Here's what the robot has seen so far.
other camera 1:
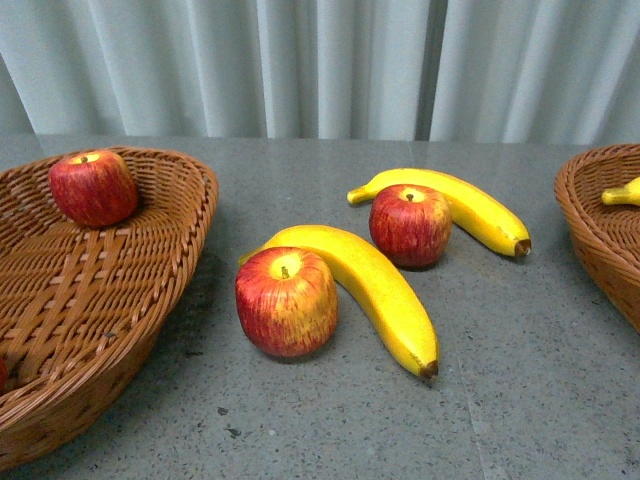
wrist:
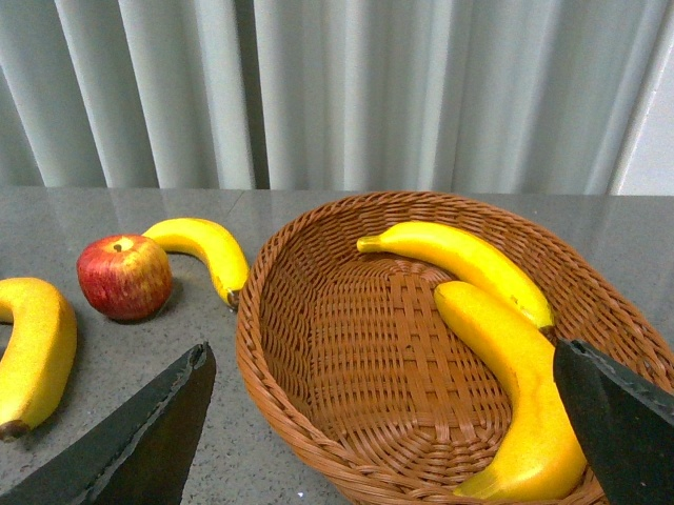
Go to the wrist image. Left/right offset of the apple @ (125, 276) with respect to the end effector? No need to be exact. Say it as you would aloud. Left: one hundred seventy-nine millimetres.
